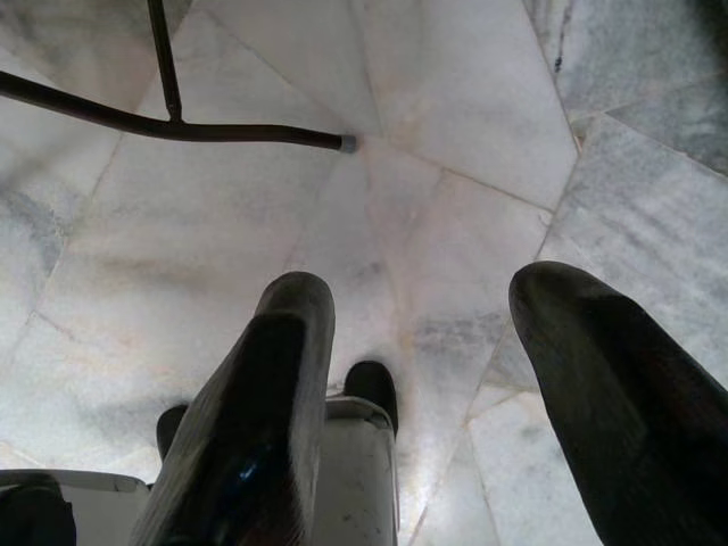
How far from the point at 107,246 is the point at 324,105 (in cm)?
38.5

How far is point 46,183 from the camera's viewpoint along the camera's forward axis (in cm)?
69.9

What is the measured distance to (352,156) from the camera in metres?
0.67

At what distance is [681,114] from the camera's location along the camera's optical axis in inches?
25.70

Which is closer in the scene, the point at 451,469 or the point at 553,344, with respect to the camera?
the point at 553,344

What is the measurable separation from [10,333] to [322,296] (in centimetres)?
78.7

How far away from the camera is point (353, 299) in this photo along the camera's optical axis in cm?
64.4

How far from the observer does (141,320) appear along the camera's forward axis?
66.3cm

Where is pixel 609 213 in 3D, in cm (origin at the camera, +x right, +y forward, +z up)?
(34.1, 64.2, 7.9)

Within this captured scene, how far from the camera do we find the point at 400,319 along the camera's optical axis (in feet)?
2.09

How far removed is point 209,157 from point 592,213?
557mm

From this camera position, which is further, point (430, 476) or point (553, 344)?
point (430, 476)

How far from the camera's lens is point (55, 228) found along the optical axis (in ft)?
2.26

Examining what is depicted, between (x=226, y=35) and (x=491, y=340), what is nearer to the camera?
(x=491, y=340)

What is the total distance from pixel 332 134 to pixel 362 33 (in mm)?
183

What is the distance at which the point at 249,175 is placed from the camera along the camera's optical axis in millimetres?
674

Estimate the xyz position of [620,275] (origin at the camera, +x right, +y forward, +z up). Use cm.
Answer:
(35.2, 63.4, -0.9)
